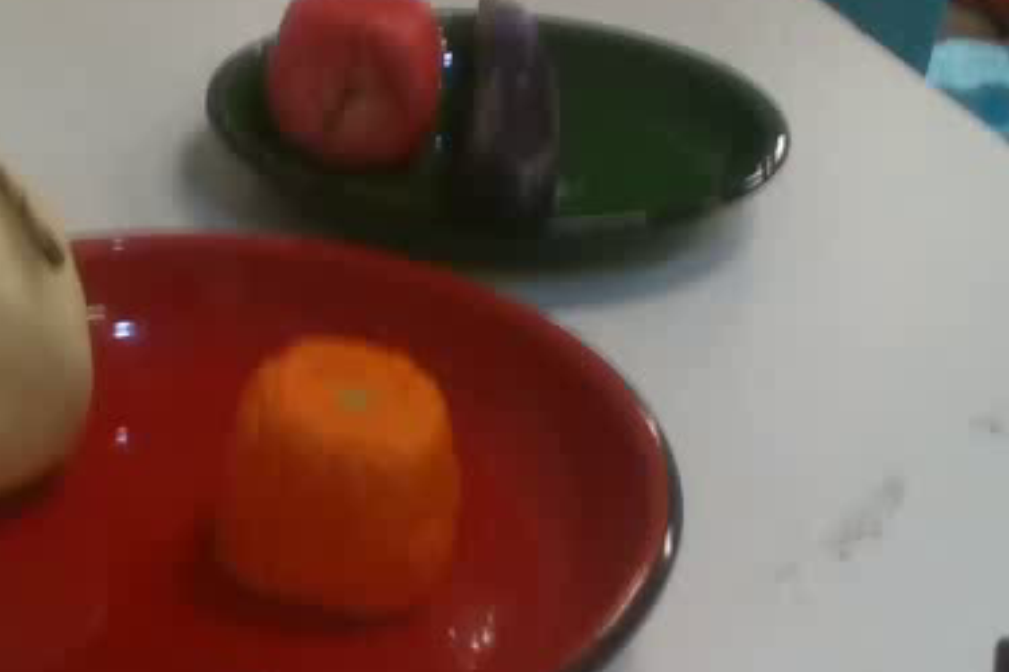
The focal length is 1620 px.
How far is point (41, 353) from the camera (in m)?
0.415
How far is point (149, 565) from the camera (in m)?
0.419
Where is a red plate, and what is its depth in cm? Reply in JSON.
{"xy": [33, 641], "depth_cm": 39.1}
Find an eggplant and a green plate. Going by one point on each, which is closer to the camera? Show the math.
Eggplant: pixel (512, 143), depth ≈ 57.5 cm
Green plate: pixel (674, 135), depth ≈ 66.7 cm
Comparison: 57.5 < 66.7
Answer: eggplant
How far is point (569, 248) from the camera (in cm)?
55.2
